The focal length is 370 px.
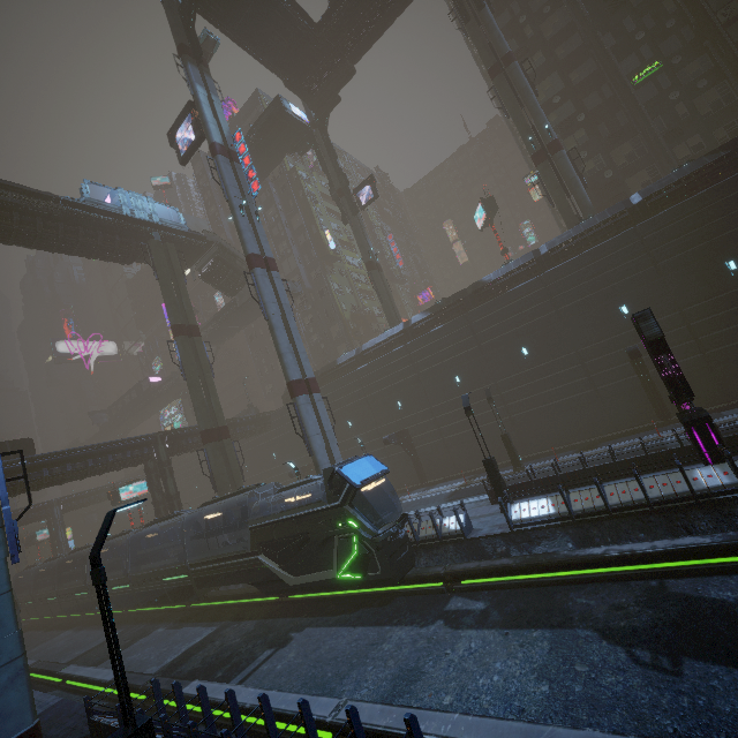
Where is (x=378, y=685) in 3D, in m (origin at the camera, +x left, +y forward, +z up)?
(-0.27, 10.13, -8.69)

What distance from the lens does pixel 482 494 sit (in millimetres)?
21469

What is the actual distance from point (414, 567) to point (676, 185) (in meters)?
27.0

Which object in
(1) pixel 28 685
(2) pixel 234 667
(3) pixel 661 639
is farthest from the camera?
(2) pixel 234 667

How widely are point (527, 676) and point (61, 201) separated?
39033 millimetres

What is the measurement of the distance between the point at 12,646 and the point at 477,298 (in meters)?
30.0

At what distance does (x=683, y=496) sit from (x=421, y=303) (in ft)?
220

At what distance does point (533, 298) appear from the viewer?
88.4 feet

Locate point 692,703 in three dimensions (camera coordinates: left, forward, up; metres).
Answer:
(-5.77, 6.59, -5.98)

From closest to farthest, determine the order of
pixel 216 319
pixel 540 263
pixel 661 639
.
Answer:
1. pixel 661 639
2. pixel 540 263
3. pixel 216 319

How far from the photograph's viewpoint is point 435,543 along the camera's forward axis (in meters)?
16.2

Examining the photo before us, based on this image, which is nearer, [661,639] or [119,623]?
[661,639]

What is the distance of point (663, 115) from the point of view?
29938mm

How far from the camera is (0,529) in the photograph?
10938 mm

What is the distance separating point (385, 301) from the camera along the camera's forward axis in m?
37.4

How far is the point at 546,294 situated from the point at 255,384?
52.3 metres

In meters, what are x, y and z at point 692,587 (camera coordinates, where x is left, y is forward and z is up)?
(-8.27, 9.43, -5.58)

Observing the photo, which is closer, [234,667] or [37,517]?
[234,667]

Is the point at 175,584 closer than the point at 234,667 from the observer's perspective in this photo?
No

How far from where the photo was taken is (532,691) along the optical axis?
810cm

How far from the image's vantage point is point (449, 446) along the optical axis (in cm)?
3123

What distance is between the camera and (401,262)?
225 ft

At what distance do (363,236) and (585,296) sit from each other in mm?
23215
